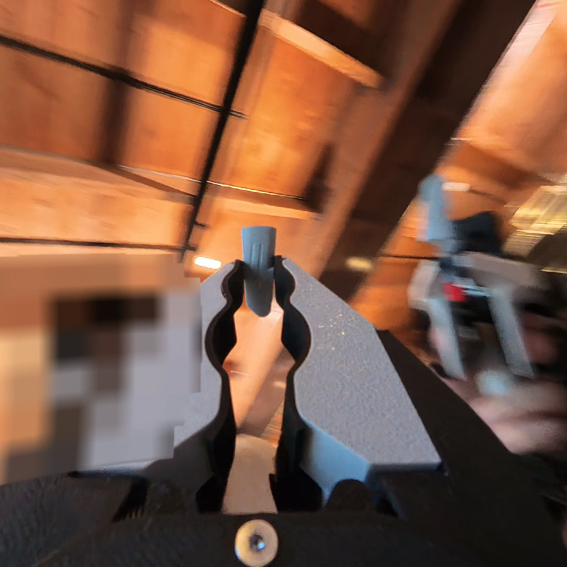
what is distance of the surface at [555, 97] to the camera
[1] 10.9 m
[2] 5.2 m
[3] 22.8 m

[2]

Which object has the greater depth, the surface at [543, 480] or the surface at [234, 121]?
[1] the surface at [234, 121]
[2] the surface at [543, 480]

[1]

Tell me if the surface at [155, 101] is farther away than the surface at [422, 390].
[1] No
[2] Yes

[2]

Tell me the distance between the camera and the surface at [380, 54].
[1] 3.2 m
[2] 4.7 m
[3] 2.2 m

[1]

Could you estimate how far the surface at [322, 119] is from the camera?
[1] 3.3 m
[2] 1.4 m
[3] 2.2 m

[1]

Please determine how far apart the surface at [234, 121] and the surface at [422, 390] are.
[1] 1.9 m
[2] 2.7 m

[2]

